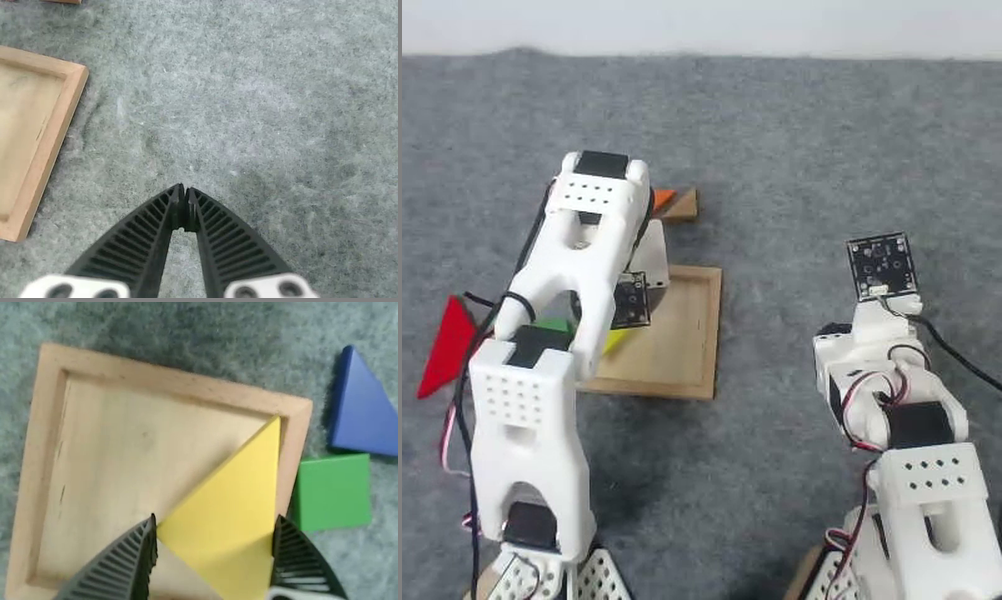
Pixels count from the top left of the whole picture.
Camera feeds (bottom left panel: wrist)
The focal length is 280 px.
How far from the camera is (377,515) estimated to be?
15.6 centimetres

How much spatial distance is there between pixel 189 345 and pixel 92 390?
0.05 meters

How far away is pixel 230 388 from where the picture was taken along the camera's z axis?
5.01 inches

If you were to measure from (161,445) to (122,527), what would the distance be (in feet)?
0.16

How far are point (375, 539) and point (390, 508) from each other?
21mm

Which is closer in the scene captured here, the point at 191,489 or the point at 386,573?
the point at 191,489

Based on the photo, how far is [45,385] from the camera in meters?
0.12

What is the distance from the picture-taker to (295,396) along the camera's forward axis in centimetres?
13.4

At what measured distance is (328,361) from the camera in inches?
5.10

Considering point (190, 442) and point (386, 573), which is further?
point (386, 573)

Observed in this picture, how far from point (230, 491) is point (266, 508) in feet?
0.05

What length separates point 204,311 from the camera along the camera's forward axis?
120mm

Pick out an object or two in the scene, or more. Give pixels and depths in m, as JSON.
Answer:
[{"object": "yellow triangle", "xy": [242, 489], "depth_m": 0.103}, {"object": "blue triangle", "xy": [363, 413], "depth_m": 0.132}, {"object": "green square", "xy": [333, 491], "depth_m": 0.141}, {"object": "square wooden tray", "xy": [175, 379], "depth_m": 0.125}]

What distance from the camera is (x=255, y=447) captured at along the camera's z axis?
101mm

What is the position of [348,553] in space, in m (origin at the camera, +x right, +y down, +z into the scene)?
(0.087, 0.059, 0.164)

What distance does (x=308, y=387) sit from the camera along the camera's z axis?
13.3 centimetres

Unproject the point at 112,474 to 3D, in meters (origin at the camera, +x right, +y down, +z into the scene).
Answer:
(-0.042, 0.011, 0.138)
